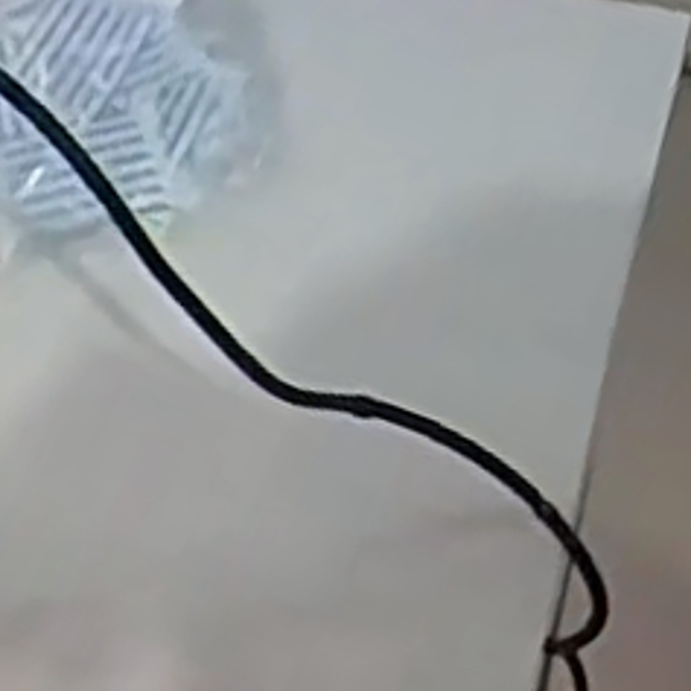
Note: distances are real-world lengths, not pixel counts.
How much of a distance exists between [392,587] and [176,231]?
0.648 feet

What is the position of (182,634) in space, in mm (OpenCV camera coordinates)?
(-58, 102, 595)

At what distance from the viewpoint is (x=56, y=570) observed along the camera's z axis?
61.1 centimetres

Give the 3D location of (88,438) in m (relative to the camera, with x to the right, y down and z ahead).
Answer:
(-0.097, 0.035, 0.642)

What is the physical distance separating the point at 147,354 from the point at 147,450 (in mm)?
46

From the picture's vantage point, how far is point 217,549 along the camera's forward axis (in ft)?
2.006

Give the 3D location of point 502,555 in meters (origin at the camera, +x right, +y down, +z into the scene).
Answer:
(0.057, 0.076, 0.611)

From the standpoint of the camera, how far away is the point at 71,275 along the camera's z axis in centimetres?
69.8

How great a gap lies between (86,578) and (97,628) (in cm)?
2.0

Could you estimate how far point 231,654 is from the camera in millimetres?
589

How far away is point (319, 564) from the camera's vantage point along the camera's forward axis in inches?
23.74

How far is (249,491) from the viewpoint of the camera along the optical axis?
0.620 meters

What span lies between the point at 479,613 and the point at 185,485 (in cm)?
12.0

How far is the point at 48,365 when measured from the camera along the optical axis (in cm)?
65.9

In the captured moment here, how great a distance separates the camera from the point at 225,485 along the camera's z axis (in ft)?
2.049

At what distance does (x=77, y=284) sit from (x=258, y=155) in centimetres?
10.1

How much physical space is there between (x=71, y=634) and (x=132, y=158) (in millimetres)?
217

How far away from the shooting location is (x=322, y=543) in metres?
0.607
